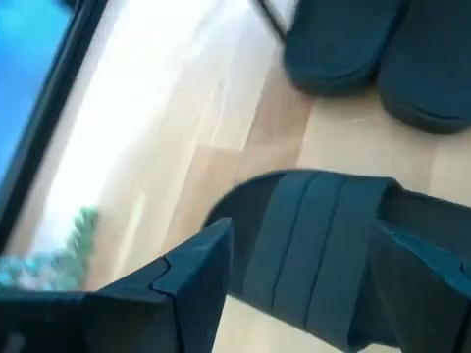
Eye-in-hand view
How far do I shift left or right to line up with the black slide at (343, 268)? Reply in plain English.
0.027 m right to line up with the black slide at (343, 268).

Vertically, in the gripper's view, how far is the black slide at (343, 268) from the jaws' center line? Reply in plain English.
Move 0.047 m down.

